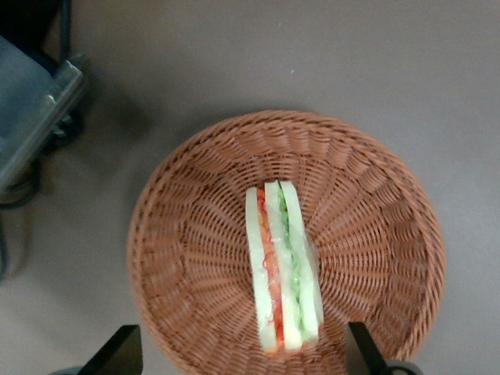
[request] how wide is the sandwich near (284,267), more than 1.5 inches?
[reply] yes
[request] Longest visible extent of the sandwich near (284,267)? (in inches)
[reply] 5.9 inches
